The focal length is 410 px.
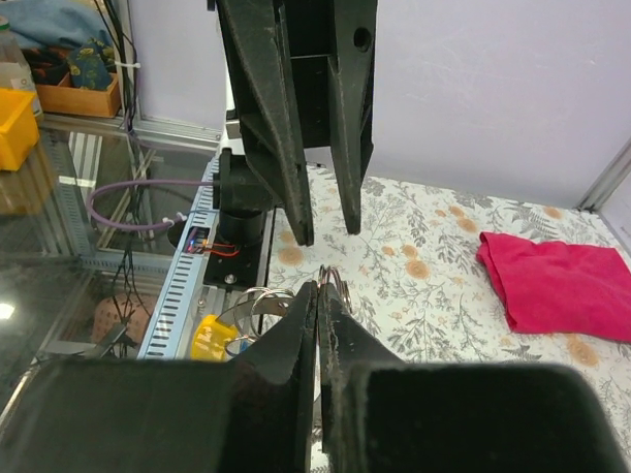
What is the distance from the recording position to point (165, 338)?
47.6cm

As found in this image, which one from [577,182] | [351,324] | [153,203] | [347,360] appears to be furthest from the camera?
[577,182]

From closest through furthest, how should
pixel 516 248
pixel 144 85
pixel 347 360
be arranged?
pixel 347 360, pixel 516 248, pixel 144 85

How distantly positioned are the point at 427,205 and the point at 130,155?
552 millimetres

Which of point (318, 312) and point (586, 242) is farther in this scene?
point (586, 242)

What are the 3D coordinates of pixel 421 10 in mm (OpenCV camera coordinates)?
(178, -377, 671)

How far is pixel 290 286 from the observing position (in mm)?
568

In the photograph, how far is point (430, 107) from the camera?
2.577 ft

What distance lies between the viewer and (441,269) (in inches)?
25.71

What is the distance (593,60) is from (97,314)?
90.0 cm

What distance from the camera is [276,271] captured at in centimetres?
58.4

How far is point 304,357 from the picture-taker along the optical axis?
0.276ft

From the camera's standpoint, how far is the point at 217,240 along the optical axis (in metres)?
0.592

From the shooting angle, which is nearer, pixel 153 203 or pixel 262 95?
pixel 262 95

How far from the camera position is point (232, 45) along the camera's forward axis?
0.577 feet

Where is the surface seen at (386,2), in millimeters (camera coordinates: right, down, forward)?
(117, -386, 663)

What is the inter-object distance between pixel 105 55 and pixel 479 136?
2.541 ft

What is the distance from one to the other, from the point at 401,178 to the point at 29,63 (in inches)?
29.66

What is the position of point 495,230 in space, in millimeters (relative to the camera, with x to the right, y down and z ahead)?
(339, -11, 756)

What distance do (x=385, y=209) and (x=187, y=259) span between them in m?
0.362

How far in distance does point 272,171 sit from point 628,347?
0.673m

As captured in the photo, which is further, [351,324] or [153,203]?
[153,203]

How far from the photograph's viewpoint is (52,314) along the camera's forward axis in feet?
1.544
